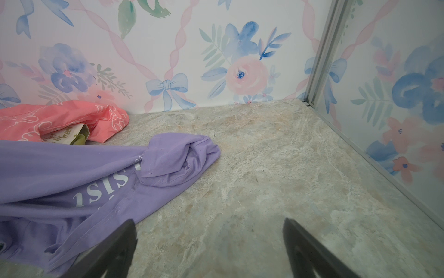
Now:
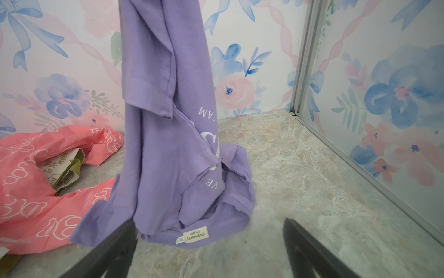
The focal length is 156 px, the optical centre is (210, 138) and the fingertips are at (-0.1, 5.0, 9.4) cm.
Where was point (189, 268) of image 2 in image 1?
[193, 251]
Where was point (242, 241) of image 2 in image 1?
[249, 229]
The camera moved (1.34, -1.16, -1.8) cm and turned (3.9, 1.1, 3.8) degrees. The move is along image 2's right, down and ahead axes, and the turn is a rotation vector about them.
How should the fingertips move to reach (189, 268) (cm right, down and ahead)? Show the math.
Match in image 1: (193, 251)
Lens distortion: small
Corrected for the turn = (193, 251) rotated by (-3.9, -1.1, -3.8) degrees = (197, 269)
Disparity in x = 197 - 189 = 8 px, too small to triangulate
Depth ~ 23.1 cm
Right of the camera ~ -3.2 cm
Down from the camera ~ 18.0 cm
Offset = (right, down, depth) - fingertips = (-3.2, 18.0, 23.1) - (-0.1, 5.0, 9.4) = (-3.1, 13.0, 13.7) cm
Would the fingertips close on that exact spot? no
